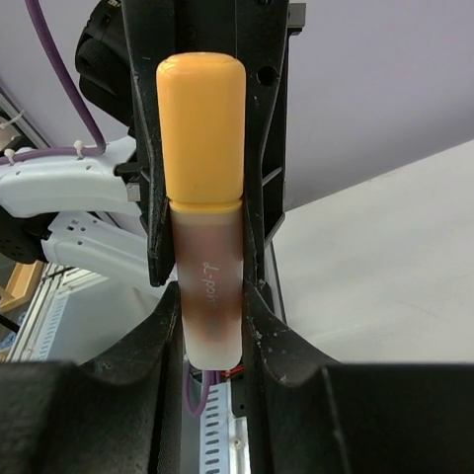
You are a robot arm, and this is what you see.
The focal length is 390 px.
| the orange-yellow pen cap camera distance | 9.5 cm |
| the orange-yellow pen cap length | 3.9 cm |
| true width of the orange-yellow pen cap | 2.2 cm |
